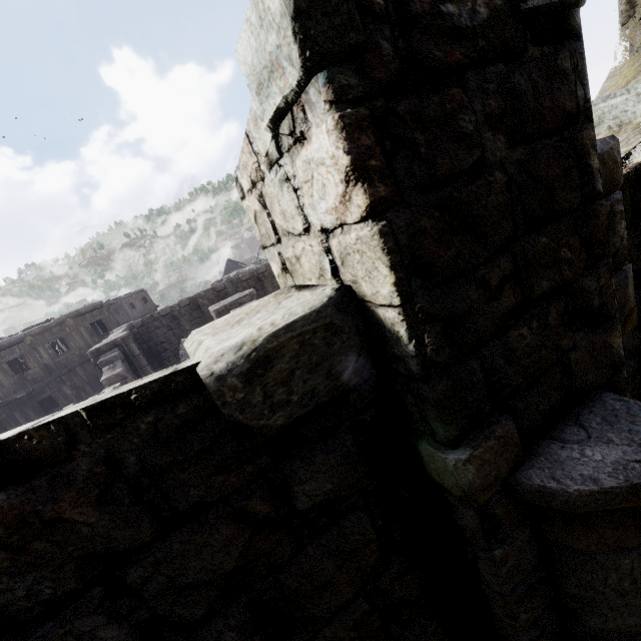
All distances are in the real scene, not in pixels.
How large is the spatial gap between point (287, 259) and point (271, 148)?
626 millimetres

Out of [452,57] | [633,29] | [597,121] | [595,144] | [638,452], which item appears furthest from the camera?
[633,29]

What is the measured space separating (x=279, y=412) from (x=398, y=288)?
2.21 feet

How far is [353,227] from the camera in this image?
116 cm

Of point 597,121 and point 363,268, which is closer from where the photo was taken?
point 363,268

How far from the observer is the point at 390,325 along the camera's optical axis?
4.16 feet

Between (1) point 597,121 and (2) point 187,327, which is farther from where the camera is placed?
(2) point 187,327

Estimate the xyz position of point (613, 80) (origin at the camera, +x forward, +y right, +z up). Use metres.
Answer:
(2.98, 2.72, 2.23)

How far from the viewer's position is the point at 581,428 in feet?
5.10

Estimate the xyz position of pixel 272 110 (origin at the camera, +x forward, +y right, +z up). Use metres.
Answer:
(1.17, -0.17, 0.76)

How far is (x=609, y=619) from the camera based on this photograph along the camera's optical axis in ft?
5.49

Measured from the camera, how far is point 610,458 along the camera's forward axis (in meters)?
1.38

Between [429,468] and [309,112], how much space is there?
1589 mm

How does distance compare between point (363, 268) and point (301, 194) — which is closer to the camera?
point (363, 268)

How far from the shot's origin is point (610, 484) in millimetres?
1307

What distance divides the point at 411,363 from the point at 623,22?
169 inches

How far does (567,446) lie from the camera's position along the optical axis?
1.50m

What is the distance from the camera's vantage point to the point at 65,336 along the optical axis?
20016mm

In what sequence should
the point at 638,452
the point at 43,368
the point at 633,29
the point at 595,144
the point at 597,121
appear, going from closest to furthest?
the point at 638,452, the point at 595,144, the point at 597,121, the point at 633,29, the point at 43,368

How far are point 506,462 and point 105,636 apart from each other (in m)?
1.74

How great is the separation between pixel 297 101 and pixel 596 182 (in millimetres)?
1448

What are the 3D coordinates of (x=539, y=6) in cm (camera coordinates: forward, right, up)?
(120, 82, 118)

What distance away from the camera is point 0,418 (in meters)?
17.5
